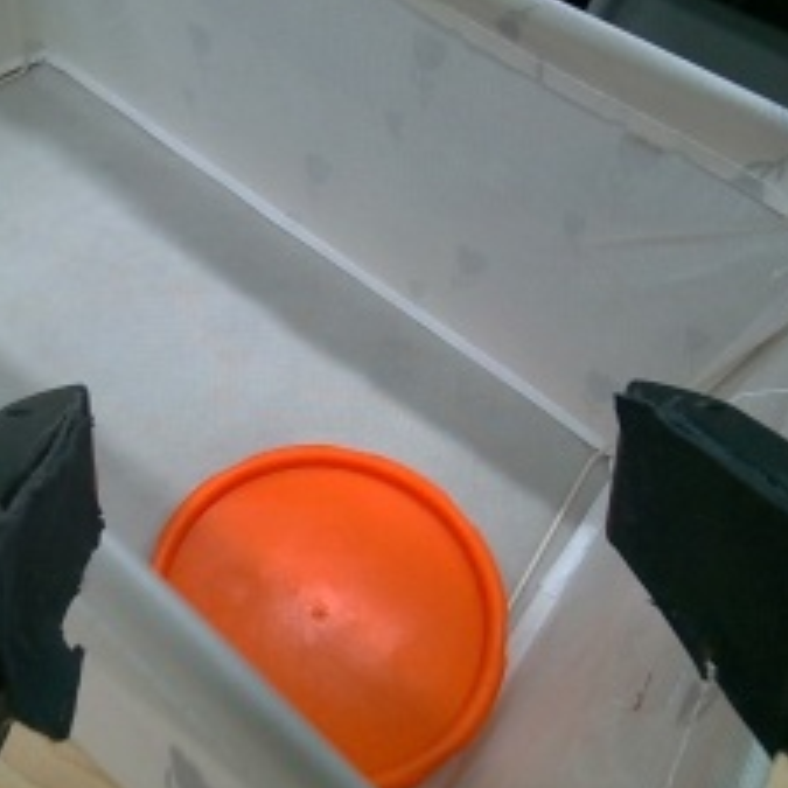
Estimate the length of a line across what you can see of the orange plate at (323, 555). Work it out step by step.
Real size ≈ 14.4 cm
Edges: (235, 466), (485, 716)
Size in the image = √((485 − 235)² + (716 − 466)²) = 354 px
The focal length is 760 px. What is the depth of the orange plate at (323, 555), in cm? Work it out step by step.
Distance from the camera = focal length × real size ÷ size in the image = 760 × 14.4 ÷ 354 = 30.9 cm
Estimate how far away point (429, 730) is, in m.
0.297
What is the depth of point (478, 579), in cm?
33.4
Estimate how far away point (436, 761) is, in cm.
28.8
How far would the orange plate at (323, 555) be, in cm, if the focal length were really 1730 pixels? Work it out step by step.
Distance from the camera = focal length × real size ÷ size in the image = 1730 × 14.4 ÷ 354 = 70.4 cm
